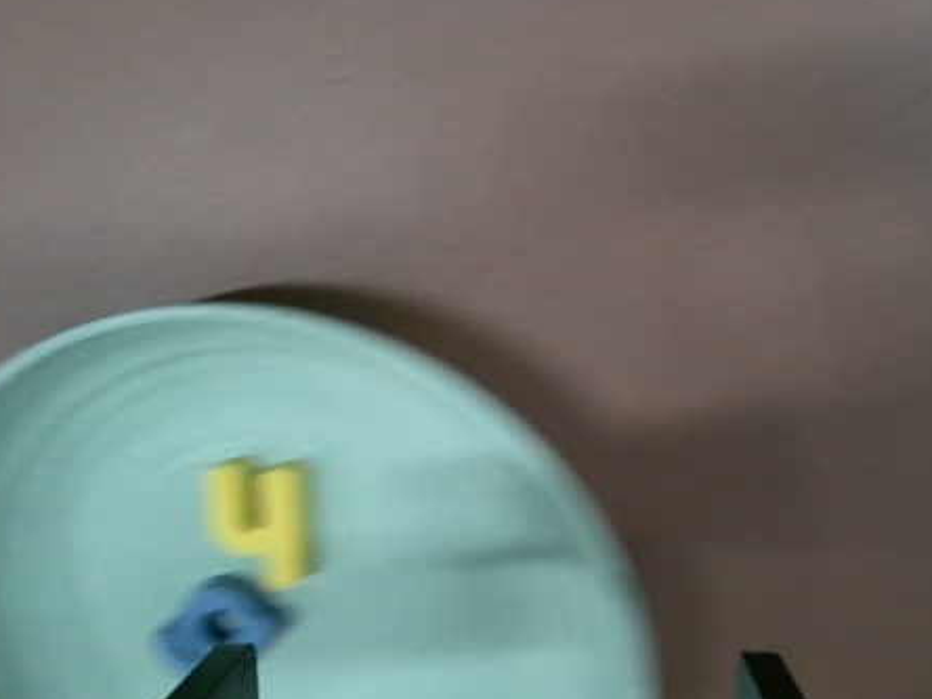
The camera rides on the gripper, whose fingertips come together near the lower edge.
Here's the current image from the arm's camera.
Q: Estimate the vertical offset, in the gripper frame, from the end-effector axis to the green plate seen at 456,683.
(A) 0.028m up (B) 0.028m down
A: (B) 0.028m down
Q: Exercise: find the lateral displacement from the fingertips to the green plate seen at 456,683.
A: 0.016m to the left
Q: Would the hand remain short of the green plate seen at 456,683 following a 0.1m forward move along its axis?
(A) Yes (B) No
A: (B) No
